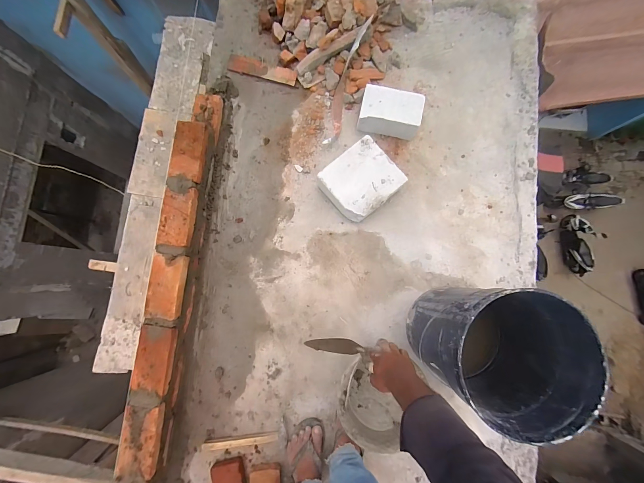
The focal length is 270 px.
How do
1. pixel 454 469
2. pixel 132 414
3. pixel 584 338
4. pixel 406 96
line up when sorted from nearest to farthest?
pixel 454 469 → pixel 584 338 → pixel 132 414 → pixel 406 96

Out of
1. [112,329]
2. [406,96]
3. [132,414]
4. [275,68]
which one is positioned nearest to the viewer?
[132,414]

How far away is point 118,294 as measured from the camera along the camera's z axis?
1.36m

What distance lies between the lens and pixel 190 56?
149.2 centimetres

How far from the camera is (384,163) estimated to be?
0.87m

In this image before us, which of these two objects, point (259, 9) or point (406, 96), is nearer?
point (406, 96)

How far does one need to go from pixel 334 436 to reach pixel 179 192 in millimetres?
886

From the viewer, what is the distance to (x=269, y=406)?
0.86 meters

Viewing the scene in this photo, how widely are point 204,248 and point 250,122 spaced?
47.6cm

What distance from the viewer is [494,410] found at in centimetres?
63.9

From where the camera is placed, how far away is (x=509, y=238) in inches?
37.21

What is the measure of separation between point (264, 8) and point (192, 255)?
37.10 inches

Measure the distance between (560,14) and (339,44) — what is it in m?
1.07

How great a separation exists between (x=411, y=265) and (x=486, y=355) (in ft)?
1.10

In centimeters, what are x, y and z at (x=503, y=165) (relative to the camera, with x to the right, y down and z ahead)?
(64.4, -27.2, 97.2)

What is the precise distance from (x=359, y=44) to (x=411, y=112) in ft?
1.07

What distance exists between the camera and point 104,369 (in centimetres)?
132.5

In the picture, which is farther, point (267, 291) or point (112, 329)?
point (112, 329)

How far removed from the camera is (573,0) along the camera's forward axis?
120.4 centimetres

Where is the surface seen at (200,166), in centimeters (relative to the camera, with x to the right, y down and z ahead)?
(-36.7, -22.8, 82.8)

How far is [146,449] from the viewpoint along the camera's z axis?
0.73 m

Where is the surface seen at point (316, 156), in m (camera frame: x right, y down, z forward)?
(-0.019, -0.301, 0.970)

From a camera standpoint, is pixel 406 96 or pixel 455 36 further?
pixel 455 36
